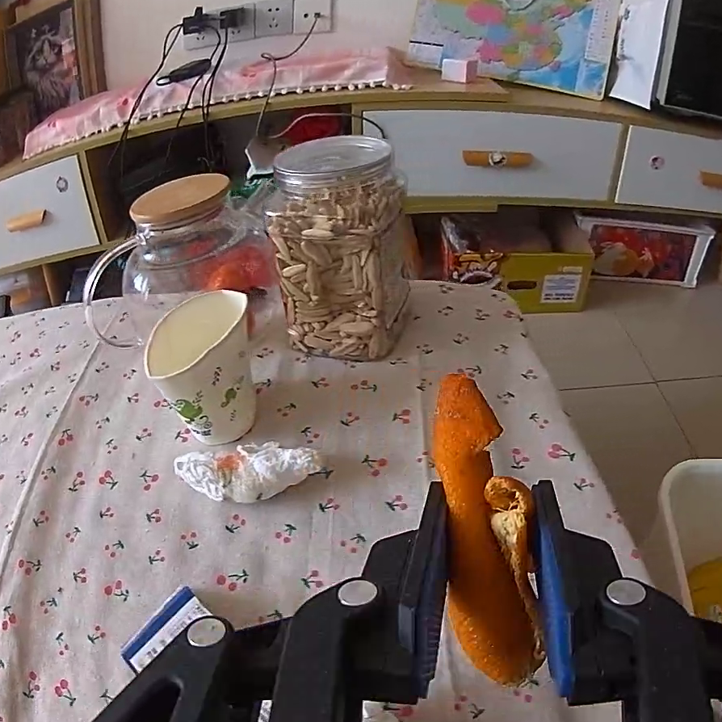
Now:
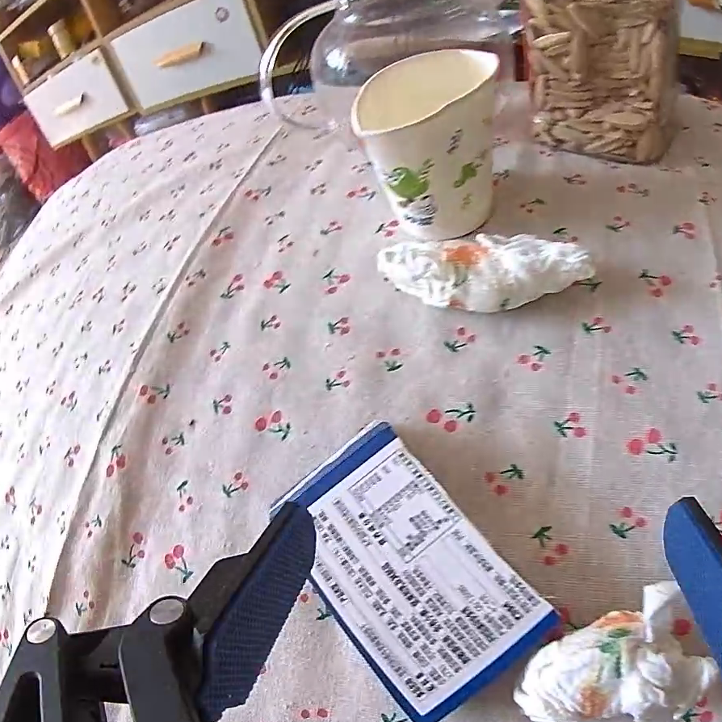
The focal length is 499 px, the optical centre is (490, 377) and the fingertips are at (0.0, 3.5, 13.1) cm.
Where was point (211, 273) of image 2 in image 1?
[59, 469]
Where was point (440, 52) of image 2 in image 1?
[208, 293]
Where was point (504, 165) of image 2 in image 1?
[267, 375]
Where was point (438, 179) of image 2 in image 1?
[209, 404]
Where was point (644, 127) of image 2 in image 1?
[372, 332]
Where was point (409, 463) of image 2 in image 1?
[203, 613]
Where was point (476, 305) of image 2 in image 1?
[241, 499]
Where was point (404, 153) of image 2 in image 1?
[181, 390]
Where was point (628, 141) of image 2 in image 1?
[361, 344]
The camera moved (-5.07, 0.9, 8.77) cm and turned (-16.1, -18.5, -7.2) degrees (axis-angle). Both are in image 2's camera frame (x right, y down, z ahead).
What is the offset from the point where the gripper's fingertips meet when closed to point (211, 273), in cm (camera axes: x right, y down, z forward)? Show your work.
Match in image 1: (59, 469)
Lens distortion: too large to triangulate
Depth by eye ≈ 25.8 cm
Right of the camera ≈ -16.6 cm
Down from the camera ≈ -6.2 cm
From the fingertips = (right, down, depth) − fingertips = (-16.6, -6.2, 25.8) − (0.0, 3.5, 13.1) = (-16.6, -9.7, 12.7) cm
If I closed now, would that point be between the fingertips? no
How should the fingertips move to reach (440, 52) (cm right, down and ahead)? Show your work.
Match in image 1: (208, 293)
Lens distortion: too large to triangulate
Depth by eye ≈ 21.2 cm
Right of the camera ≈ -2.5 cm
Down from the camera ≈ -16.4 cm
From the fingertips = (right, down, depth) − fingertips = (-2.5, -16.4, 21.2) − (0.0, 3.5, 13.1) = (-2.5, -19.9, 8.1) cm
If I closed now, would that point be between the fingertips? no
